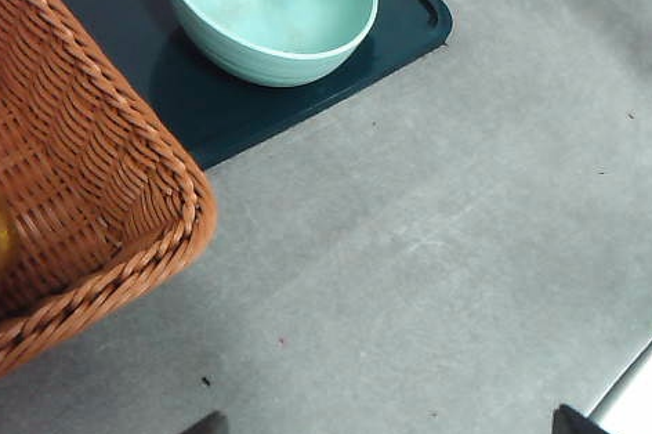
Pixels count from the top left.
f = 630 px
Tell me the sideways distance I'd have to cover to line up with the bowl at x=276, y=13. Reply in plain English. My estimate is 7.6 cm left.
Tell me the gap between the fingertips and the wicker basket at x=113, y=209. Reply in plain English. Something like 23.5 cm.
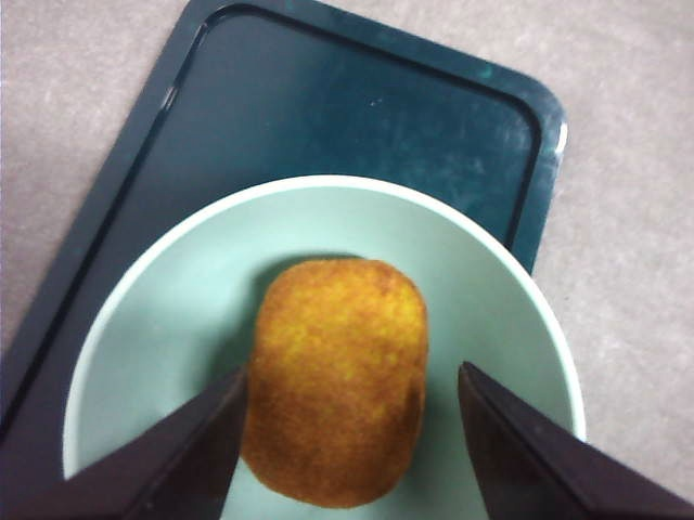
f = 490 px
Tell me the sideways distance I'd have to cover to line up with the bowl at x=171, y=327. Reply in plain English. My estimate is 5.5 cm left.
